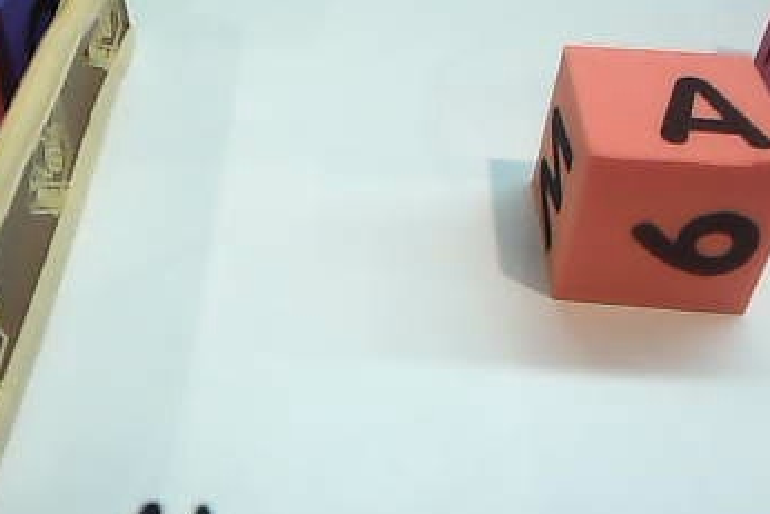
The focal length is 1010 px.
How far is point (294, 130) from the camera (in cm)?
33.7
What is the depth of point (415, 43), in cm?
37.9
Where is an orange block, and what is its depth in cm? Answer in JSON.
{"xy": [666, 170], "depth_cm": 24.6}
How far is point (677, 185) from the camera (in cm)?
24.9
